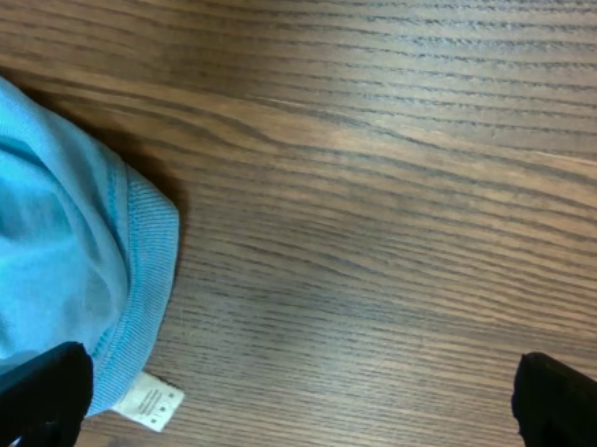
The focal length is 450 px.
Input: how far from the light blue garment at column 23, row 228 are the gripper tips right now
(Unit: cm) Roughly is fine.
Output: I'd put it at 13 centimetres.
